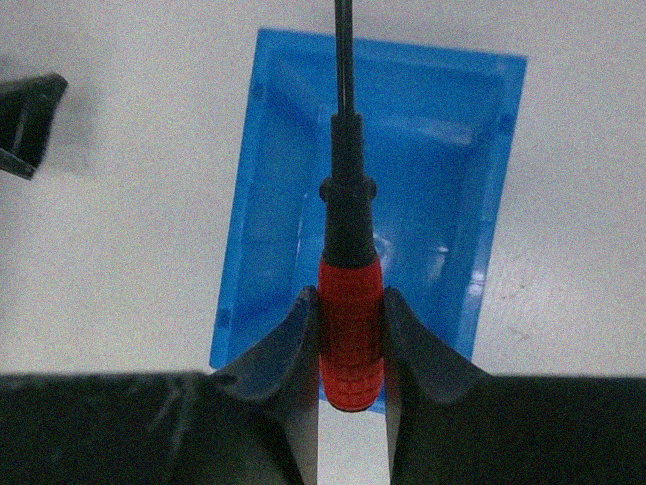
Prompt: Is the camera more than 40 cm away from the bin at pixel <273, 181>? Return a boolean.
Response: False

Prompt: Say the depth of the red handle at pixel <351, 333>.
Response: Around 13.0 cm.

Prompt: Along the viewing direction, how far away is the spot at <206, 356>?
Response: Around 39.6 cm.

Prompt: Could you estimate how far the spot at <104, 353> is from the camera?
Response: Around 41.9 cm.

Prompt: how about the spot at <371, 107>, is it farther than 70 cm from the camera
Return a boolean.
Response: False

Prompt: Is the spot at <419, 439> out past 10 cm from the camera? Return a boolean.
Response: False

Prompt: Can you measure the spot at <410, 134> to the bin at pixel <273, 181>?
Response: Around 12.3 cm.

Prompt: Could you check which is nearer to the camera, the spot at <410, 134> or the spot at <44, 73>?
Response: The spot at <410, 134>.

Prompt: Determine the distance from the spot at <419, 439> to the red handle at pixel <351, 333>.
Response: Around 6.5 cm.

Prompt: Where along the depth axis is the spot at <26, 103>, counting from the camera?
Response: Around 33.8 cm.

